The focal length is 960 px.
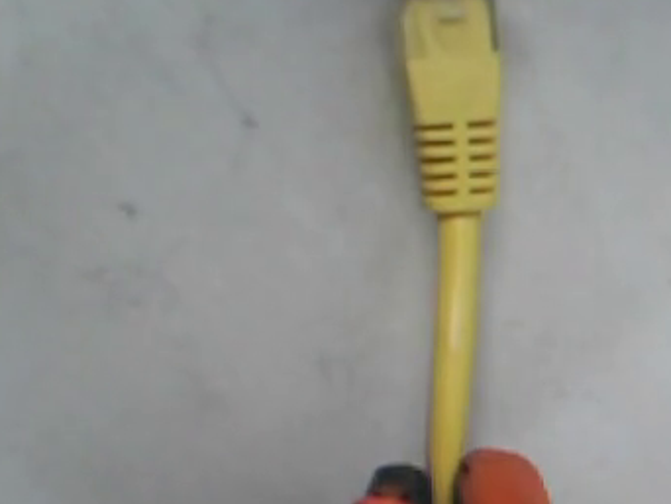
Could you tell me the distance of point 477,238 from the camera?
0.402 feet

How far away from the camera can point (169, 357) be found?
127mm

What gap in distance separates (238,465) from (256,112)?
47 mm

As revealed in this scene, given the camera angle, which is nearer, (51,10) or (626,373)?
(51,10)

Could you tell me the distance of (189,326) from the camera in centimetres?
12.7

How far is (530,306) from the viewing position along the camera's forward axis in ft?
0.448

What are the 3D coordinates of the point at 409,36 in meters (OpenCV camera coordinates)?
(0.009, -0.025, 0.113)

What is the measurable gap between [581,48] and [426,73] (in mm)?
29

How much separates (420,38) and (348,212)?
26 millimetres

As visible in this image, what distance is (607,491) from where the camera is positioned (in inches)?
5.72

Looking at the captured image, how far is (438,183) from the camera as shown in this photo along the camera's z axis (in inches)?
4.65

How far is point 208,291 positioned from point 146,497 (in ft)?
0.095

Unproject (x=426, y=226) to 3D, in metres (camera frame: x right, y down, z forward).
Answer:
(0.012, -0.003, 0.131)

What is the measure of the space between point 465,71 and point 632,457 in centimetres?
6.9

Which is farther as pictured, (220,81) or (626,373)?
(626,373)

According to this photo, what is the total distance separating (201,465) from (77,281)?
0.097 feet

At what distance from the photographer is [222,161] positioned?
0.124m

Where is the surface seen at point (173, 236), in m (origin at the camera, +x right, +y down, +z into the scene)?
(-0.020, -0.002, 0.124)

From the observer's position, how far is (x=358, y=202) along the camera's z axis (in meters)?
0.128

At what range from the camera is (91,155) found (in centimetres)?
12.0
